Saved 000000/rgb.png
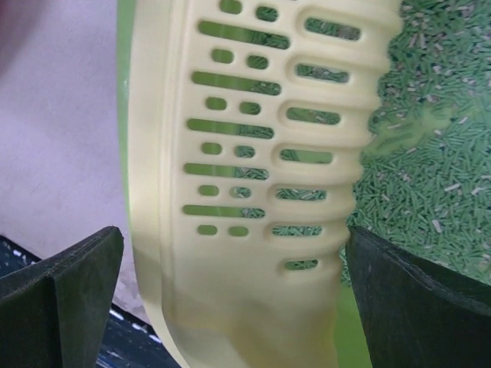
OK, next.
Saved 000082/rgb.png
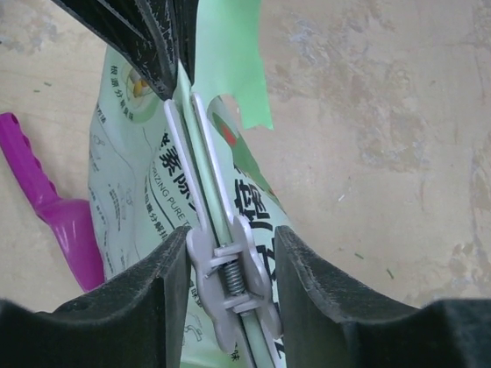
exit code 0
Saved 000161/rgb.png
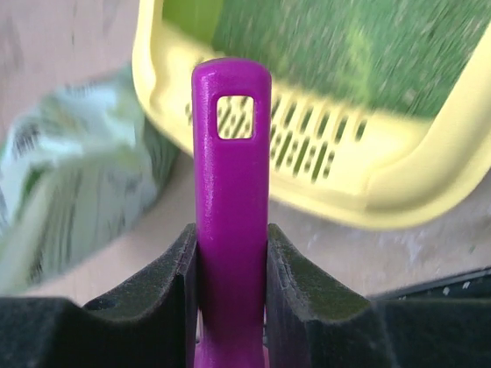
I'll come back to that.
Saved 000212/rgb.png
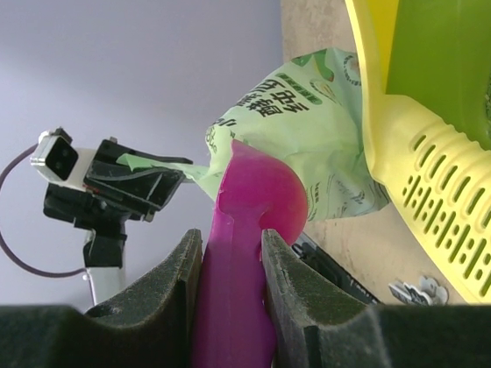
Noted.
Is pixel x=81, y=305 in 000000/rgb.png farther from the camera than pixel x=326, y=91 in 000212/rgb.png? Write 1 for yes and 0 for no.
0
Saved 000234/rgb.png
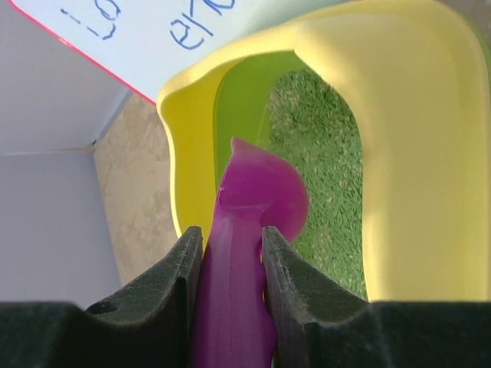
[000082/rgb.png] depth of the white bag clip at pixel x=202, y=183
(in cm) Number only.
15.2
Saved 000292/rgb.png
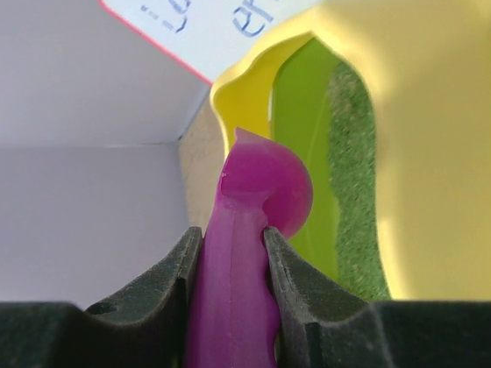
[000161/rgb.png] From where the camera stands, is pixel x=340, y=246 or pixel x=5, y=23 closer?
pixel x=340, y=246
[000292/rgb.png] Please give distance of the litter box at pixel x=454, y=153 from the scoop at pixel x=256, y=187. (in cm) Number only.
10.0
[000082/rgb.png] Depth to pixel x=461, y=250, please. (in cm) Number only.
39.2
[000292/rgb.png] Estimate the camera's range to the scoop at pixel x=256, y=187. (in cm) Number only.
17.4
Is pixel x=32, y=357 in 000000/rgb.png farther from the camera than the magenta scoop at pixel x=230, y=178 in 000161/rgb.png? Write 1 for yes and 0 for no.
0
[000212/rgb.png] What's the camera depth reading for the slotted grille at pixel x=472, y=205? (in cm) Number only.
20.5
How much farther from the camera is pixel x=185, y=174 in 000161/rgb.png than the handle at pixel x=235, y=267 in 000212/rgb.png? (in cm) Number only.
28.6
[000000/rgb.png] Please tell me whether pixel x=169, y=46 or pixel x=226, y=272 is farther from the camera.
pixel x=226, y=272
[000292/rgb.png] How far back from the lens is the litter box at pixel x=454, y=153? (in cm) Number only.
18.9
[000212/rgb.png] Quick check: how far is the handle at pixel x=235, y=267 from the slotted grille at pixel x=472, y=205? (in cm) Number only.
15.2
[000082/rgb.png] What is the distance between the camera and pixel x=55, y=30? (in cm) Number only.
41.2
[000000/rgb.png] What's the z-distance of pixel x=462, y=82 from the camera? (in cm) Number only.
18.4
